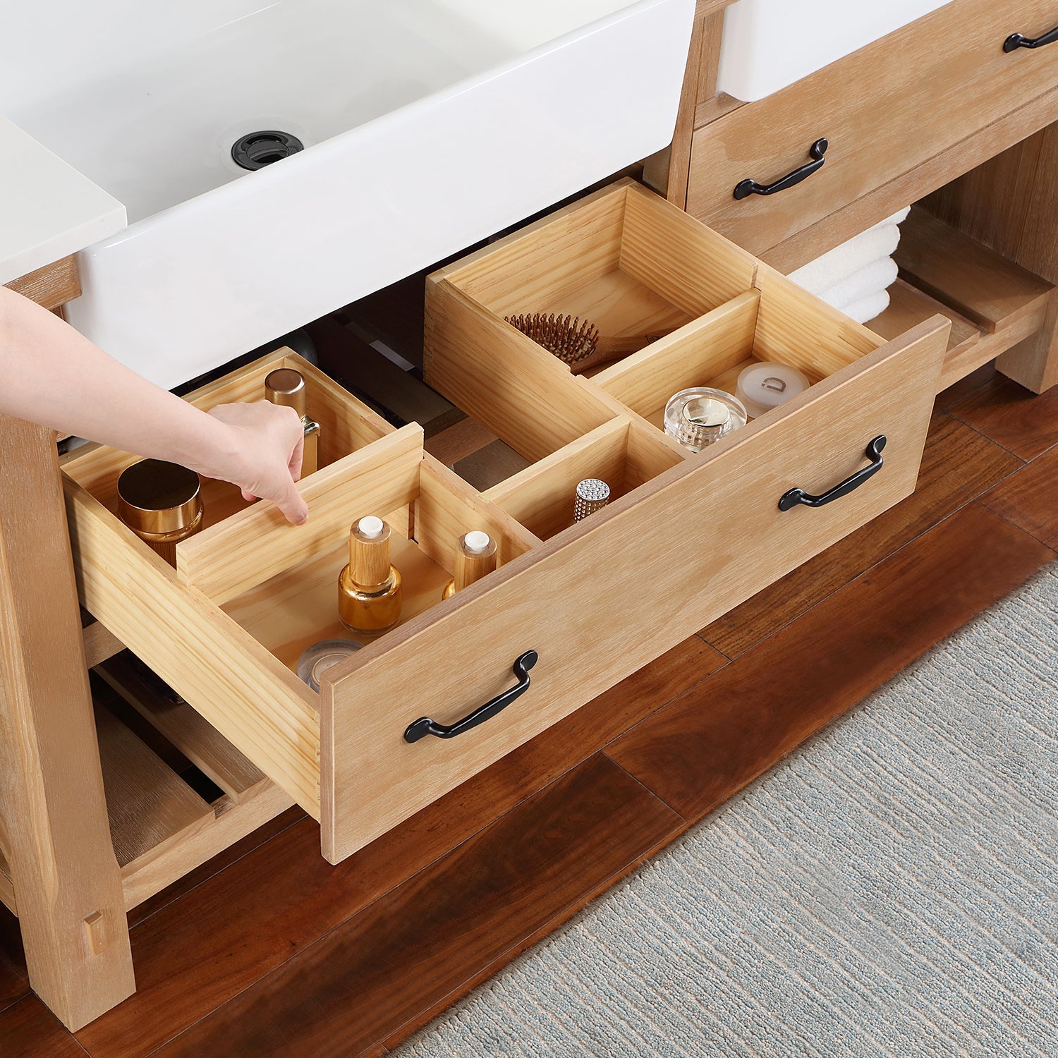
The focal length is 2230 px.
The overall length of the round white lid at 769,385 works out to 0.2 feet.
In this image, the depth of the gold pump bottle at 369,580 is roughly 6.1 feet.
